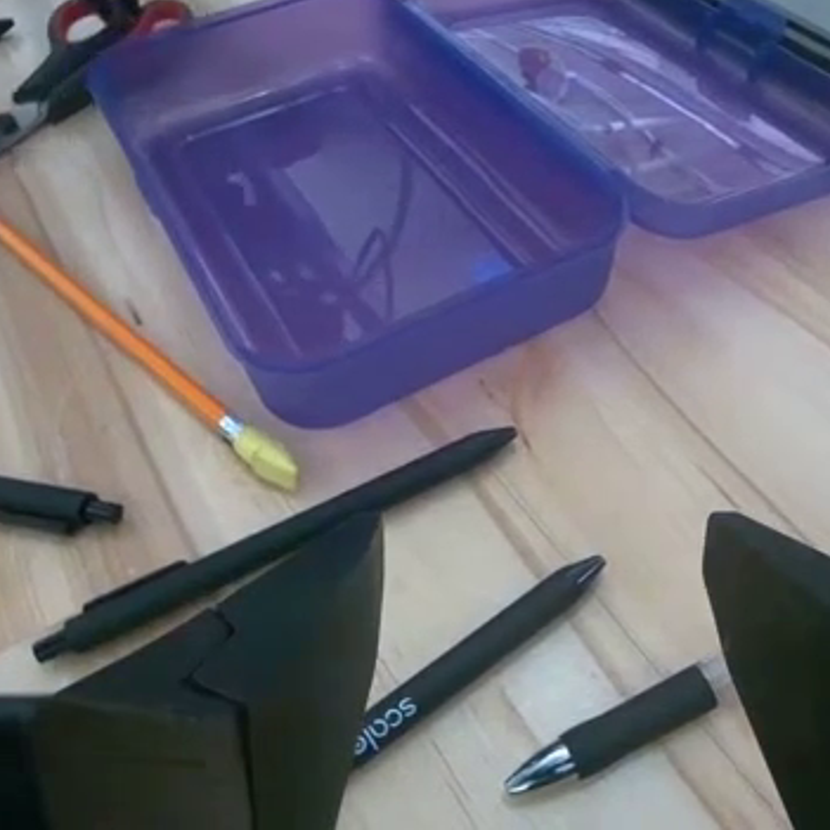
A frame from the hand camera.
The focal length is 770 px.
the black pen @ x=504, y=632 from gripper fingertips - 4 in
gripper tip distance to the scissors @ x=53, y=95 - 14 in
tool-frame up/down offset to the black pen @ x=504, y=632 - down 3 in
